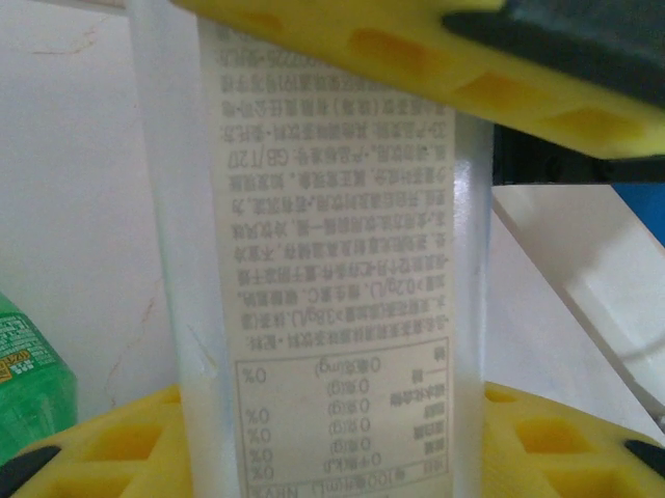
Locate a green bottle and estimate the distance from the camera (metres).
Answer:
[23,389], 0.161 metres

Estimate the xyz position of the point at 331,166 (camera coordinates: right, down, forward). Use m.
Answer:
(0.000, -0.011, 0.055)

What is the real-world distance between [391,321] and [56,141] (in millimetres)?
324

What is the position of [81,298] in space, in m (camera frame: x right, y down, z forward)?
(-0.152, 0.030, 0.245)

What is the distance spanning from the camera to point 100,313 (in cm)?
24.6

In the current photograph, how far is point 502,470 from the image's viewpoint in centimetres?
6.2

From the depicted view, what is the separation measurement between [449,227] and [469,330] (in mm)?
17

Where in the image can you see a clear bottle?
(323, 208)

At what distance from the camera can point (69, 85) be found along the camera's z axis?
0.324m

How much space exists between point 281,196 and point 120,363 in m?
0.229

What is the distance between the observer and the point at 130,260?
274 millimetres

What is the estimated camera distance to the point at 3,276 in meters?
0.229

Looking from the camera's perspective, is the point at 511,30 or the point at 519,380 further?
the point at 519,380

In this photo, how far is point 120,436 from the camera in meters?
0.071

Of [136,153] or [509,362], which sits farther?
[509,362]

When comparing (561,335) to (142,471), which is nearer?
(142,471)

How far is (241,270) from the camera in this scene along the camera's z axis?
55 mm

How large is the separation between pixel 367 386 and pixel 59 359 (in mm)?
183

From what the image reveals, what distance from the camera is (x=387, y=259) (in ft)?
0.193
